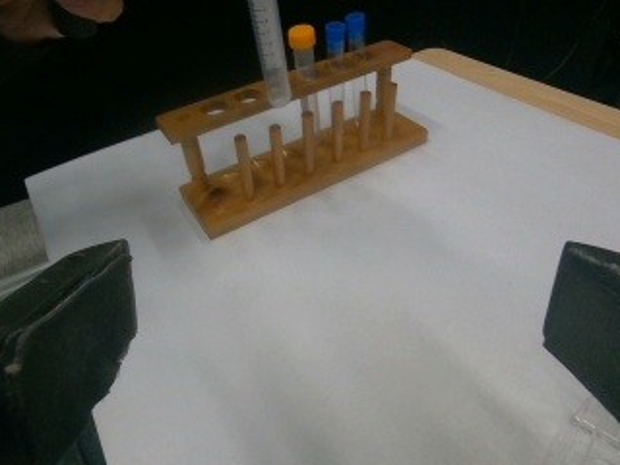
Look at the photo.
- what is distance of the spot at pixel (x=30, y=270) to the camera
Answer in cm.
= 119.0
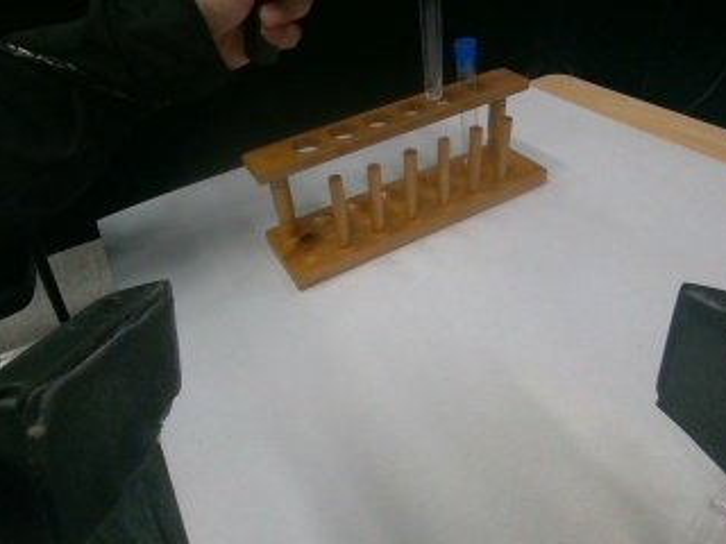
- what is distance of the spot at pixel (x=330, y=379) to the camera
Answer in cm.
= 30.3
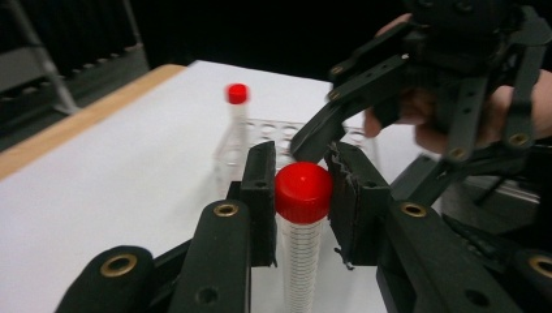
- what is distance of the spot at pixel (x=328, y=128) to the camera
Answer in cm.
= 17.4
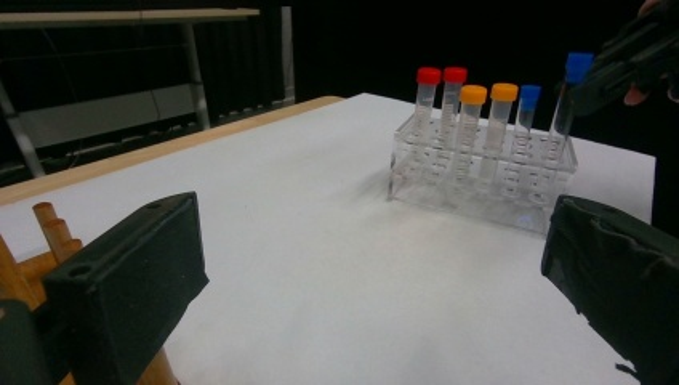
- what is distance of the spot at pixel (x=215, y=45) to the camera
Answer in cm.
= 219.9
